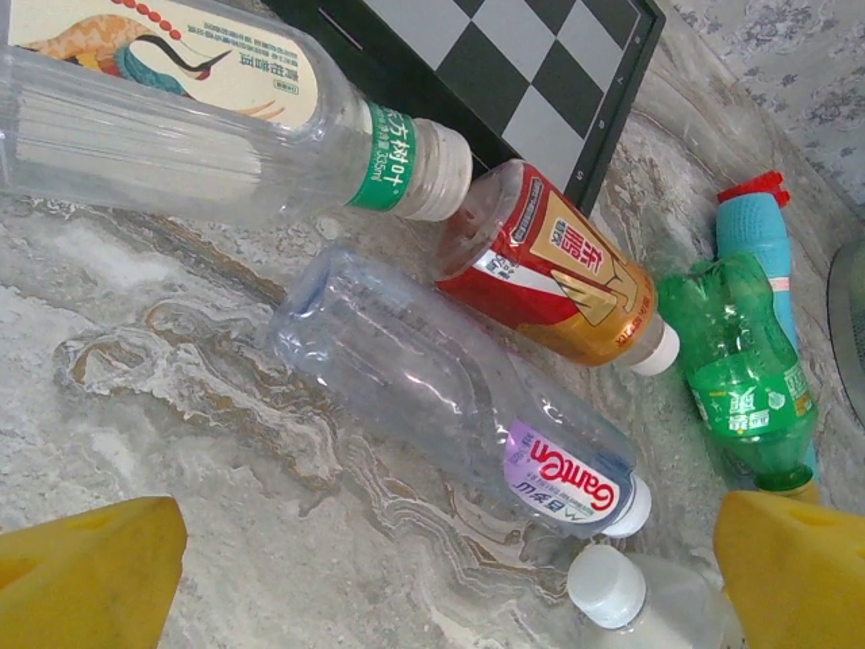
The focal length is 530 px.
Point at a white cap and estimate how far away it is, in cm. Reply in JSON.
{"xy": [604, 582], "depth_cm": 22.3}
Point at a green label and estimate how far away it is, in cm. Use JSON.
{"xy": [395, 142], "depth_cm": 19.5}
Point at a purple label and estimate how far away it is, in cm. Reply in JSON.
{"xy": [550, 480], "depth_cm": 20.3}
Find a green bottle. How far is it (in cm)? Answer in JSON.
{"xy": [737, 357], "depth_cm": 29.9}
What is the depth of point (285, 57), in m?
0.164
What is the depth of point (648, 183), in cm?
36.1
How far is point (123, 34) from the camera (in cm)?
13.8
